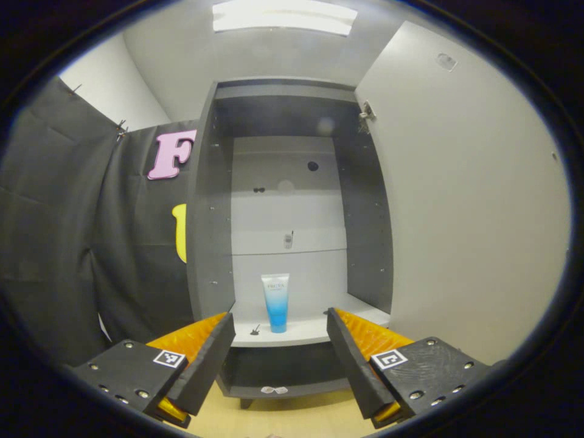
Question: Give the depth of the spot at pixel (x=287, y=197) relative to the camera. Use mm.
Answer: 624 mm

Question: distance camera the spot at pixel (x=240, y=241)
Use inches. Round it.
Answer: 23 in

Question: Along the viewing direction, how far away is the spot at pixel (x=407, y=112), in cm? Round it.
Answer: 25 cm

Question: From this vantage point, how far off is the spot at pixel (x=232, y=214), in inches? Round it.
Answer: 23 in

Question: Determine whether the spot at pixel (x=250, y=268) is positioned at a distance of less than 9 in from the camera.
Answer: No

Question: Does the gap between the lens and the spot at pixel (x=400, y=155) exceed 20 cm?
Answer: Yes

